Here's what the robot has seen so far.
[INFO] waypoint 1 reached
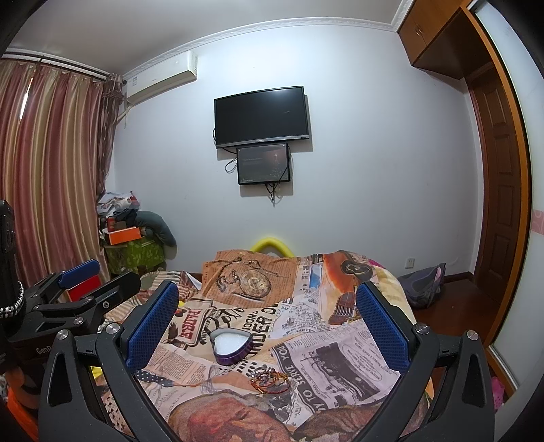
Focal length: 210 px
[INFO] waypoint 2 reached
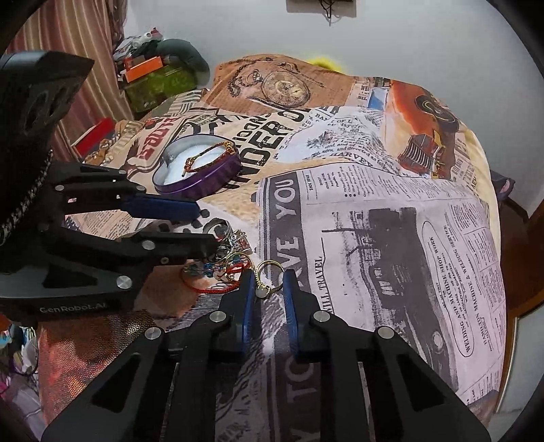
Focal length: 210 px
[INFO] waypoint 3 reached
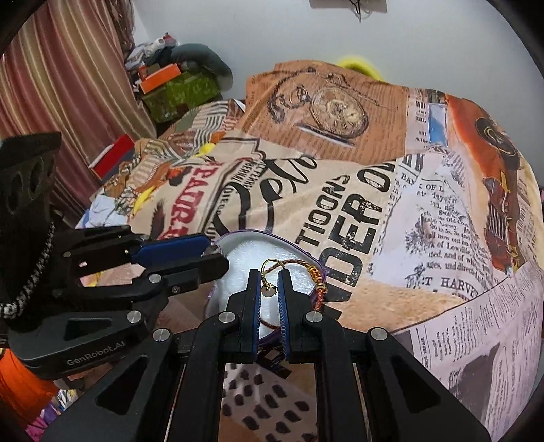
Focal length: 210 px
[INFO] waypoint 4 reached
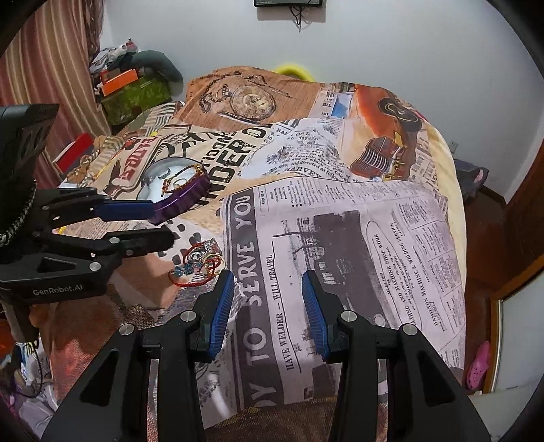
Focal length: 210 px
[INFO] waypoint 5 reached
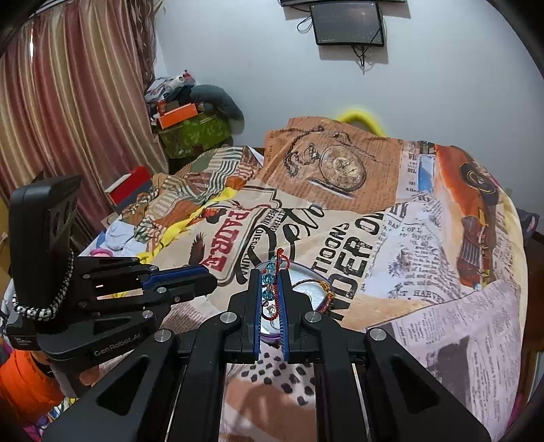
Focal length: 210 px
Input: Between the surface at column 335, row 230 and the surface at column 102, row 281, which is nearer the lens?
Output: The surface at column 102, row 281 is closer to the camera.
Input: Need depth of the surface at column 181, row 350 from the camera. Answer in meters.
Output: It's 0.06 m away.
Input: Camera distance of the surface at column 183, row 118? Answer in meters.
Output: About 1.28 m from the camera.
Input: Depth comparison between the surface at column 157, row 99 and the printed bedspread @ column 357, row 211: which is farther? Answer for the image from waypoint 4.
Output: The surface at column 157, row 99 is farther.
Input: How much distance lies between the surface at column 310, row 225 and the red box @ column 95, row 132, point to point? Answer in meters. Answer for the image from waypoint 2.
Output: It's about 1.31 m.
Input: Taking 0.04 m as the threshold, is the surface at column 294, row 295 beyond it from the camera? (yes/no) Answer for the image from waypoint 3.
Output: Yes
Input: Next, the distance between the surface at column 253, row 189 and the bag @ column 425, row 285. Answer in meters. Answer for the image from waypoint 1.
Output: Close to 1.57 m.
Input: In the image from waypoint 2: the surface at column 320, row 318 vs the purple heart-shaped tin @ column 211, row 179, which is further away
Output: That would be the purple heart-shaped tin @ column 211, row 179.
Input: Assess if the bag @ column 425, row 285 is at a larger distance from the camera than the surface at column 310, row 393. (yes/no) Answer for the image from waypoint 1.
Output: Yes
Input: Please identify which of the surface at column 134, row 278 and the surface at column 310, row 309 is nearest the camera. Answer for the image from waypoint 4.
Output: Pretty sure it's the surface at column 310, row 309.
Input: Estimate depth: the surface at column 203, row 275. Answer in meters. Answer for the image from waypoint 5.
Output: About 0.16 m from the camera.
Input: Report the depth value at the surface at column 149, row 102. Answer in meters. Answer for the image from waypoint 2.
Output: That's 1.24 m.
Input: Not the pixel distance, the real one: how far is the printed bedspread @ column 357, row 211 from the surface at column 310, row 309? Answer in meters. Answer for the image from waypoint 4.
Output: About 0.15 m apart.
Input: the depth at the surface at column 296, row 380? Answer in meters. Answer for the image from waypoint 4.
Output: It's 0.10 m away.
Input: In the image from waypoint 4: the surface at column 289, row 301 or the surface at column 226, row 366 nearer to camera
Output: The surface at column 226, row 366 is nearer the lens.
